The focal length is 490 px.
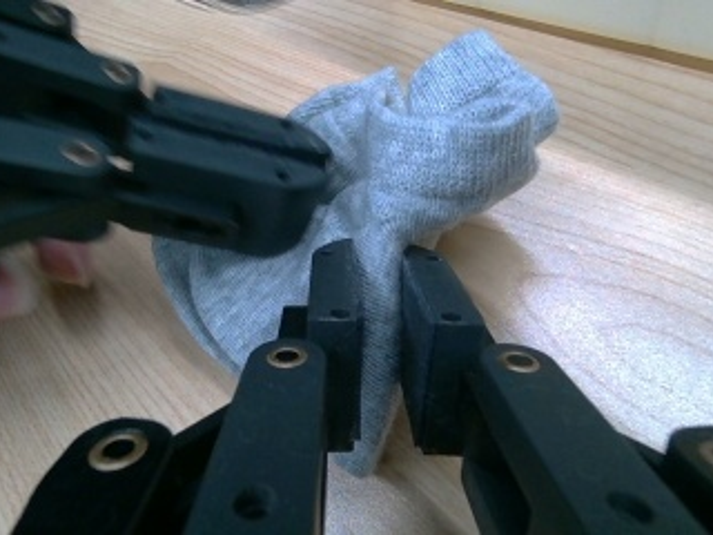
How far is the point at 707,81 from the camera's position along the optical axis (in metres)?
0.135

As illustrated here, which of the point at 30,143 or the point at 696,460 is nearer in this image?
the point at 696,460

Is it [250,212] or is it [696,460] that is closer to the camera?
[696,460]

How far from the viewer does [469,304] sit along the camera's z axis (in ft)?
0.248

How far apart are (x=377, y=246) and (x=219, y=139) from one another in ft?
0.121

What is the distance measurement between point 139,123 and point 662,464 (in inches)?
3.84

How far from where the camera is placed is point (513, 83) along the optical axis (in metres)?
0.087

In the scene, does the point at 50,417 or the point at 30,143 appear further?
the point at 50,417

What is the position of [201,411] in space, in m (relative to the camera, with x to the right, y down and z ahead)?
(-0.038, 0.035, 0.117)

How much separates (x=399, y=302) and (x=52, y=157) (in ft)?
0.221

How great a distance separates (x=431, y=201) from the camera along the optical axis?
8.6cm

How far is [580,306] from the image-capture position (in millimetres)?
111

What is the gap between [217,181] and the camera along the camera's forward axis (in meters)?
0.086

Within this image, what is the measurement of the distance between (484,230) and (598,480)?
0.279 ft

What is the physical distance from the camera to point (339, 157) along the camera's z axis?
0.101 metres

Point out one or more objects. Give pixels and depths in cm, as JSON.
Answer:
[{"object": "sock", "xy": [433, 134], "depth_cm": 8.2}]

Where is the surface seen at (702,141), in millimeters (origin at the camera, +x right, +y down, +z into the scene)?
(88, -32, 126)

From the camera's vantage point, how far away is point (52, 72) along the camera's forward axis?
9.8cm
